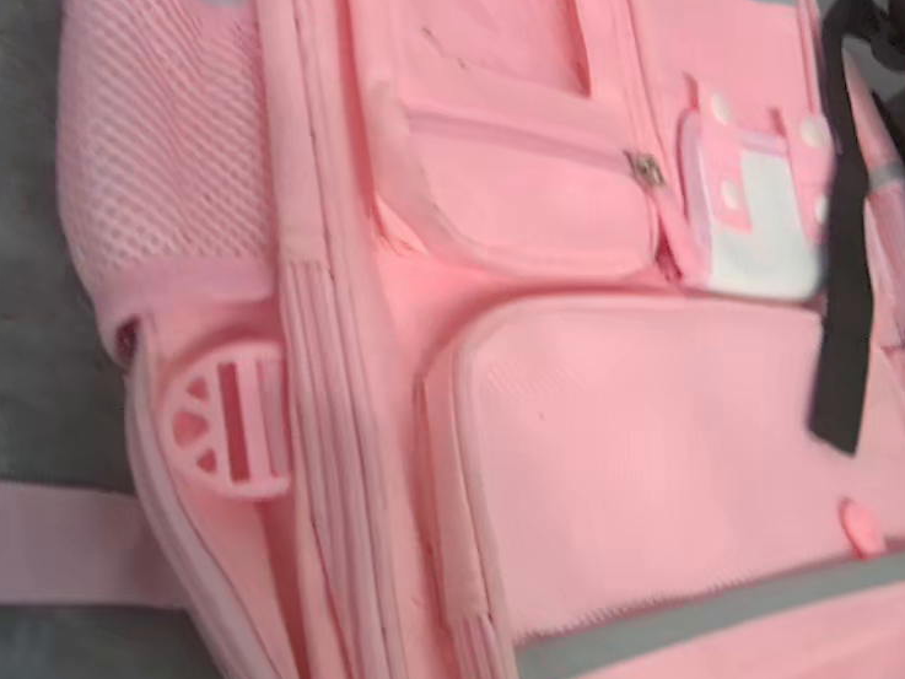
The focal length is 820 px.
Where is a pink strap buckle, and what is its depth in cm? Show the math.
Position in the image: (221, 411)
Edge pixels: (220, 346), (230, 497)
Span in the image = sqrt((230 - 220)^2 + (497 - 346)^2) = 151 px
Actual span: about 3.0 cm
Depth = focal length * actual span / span in the image = 820 * 3.0 / 151 = 16.3 cm
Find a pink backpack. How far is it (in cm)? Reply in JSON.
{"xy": [451, 135], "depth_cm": 21.9}
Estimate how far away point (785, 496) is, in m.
0.264
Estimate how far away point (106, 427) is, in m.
0.206
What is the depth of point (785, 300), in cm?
30.2
